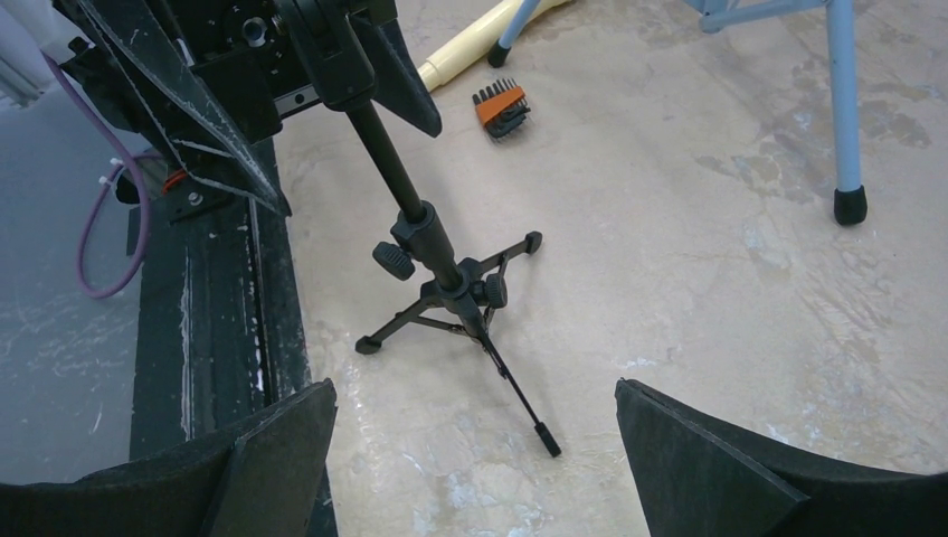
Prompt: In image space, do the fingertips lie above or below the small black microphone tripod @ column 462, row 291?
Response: below

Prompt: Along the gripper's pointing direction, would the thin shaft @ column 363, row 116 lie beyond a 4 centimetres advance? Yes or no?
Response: yes

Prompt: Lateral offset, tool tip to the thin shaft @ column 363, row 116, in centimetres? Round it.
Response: left by 4 centimetres

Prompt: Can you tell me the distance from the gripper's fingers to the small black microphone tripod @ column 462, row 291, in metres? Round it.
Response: roughly 0.13 metres

